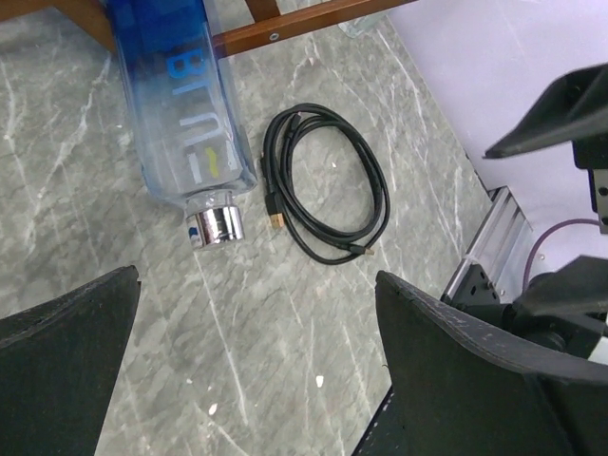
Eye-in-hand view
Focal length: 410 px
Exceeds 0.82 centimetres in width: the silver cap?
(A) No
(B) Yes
B
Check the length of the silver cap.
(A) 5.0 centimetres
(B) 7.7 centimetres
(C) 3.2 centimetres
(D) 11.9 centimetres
C
